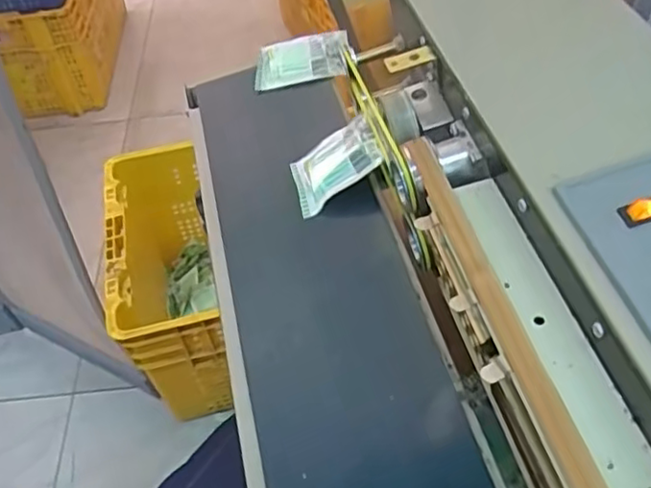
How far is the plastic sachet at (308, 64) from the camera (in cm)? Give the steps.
Edges: (256, 67), (349, 48)
Actual span: about 10.0 cm
Span in the image = sqrt((349 - 256)^2 + (67 - 48)^2) = 95 px
Focal length: about 640 px
Depth = focal length * actual span / span in the image = 640 * 10.0 / 95 = 67.4 cm
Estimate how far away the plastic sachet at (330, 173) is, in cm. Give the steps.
Edges: (298, 195), (374, 137)
Actual span: about 8.3 cm
Span in the image = sqrt((374 - 298)^2 + (195 - 137)^2) = 96 px
Depth = focal length * actual span / span in the image = 640 * 8.3 / 96 = 55.3 cm
